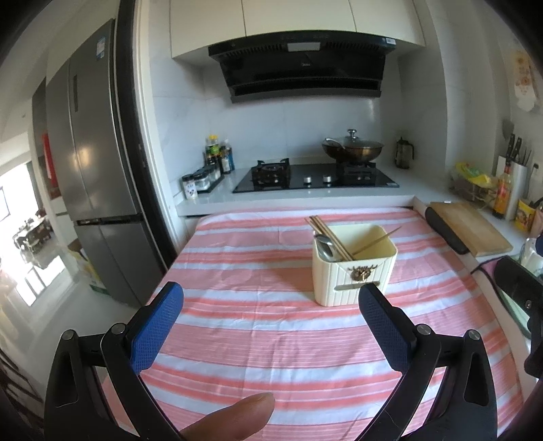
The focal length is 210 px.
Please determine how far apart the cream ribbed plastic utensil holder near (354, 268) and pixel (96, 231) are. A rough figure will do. 1386 millimeters
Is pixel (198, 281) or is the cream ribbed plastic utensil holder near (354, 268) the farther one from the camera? pixel (198, 281)
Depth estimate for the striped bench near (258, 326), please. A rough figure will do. 388 millimeters
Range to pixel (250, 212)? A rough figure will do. 787 millimeters
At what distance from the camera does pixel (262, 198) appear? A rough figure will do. 822 millimeters
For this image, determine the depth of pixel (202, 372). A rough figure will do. 295 millimeters
